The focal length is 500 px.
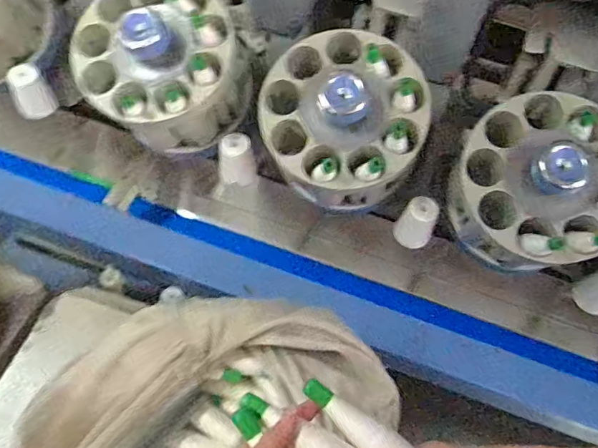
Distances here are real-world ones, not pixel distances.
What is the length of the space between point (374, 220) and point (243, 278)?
0.389 m

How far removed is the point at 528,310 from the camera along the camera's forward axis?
1.287 m

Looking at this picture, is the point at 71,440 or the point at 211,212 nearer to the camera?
the point at 71,440

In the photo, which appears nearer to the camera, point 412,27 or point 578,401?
point 412,27

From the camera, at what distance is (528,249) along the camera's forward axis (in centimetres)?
69.6

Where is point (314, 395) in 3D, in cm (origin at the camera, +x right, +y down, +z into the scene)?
(1.6, 16.9, 49.2)

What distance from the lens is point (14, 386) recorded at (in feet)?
2.724

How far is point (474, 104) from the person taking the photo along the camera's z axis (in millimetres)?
1022

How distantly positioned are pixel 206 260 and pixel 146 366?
49.5 cm

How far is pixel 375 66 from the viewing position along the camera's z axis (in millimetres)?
757

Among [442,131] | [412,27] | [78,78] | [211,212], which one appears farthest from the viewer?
[211,212]

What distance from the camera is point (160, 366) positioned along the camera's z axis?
75.4cm

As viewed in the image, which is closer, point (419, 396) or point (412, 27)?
point (412, 27)

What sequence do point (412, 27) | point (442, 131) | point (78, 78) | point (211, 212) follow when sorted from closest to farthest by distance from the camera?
1. point (78, 78)
2. point (412, 27)
3. point (442, 131)
4. point (211, 212)

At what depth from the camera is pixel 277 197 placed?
1364mm

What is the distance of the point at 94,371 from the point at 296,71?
20.96 inches

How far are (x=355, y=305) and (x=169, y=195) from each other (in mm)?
595

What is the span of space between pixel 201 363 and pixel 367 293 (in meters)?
0.706

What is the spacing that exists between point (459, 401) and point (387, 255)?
1.355 feet

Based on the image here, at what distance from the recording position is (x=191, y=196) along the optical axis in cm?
140.1

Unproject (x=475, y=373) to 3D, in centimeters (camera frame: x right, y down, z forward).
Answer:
(43.1, 36.5, 119.1)

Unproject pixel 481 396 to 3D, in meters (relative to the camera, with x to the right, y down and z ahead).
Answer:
(0.449, 0.423, 1.197)

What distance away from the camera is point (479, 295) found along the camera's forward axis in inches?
52.71
